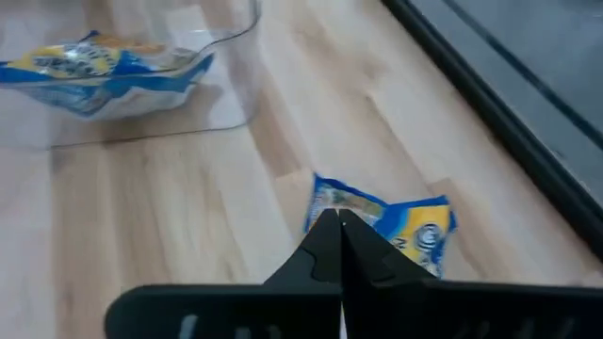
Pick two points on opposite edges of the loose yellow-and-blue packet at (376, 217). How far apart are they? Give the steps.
Physical size ≈ 11.0 cm
Edges: (310, 198), (447, 238)
Apparent size = √((447 - 310)² + (238 - 198)²) = 143 px
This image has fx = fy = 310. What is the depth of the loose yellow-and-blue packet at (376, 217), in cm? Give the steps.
Depth = focal length × physical size / apparent size = 310 × 11.0 / 143 = 23.8 cm
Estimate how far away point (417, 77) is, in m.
0.36
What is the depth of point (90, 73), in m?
0.24
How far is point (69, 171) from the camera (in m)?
0.28
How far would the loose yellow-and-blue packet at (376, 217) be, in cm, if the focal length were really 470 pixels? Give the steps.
Depth = focal length × physical size / apparent size = 470 × 11.0 / 143 = 36.2 cm
